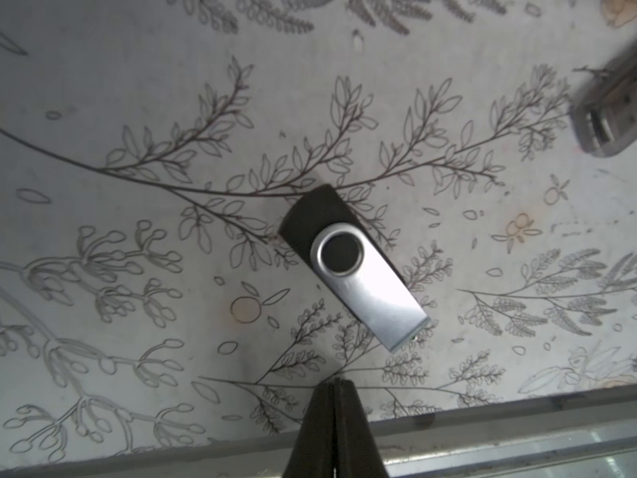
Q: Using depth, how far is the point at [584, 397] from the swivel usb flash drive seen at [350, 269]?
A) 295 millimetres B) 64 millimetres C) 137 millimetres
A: C)
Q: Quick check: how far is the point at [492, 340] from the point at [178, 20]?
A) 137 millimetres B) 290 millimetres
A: A)
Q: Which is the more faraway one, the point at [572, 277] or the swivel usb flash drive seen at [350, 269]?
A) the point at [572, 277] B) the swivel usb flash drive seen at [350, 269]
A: A)
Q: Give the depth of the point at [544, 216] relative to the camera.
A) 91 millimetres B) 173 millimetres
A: A)
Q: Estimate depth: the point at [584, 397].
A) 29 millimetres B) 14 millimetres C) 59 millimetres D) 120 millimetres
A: D)
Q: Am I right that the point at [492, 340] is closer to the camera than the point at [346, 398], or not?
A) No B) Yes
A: A)
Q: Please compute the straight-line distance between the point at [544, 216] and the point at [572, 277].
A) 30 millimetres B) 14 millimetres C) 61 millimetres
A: A)
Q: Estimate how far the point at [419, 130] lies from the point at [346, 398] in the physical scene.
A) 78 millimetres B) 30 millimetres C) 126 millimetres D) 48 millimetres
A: A)
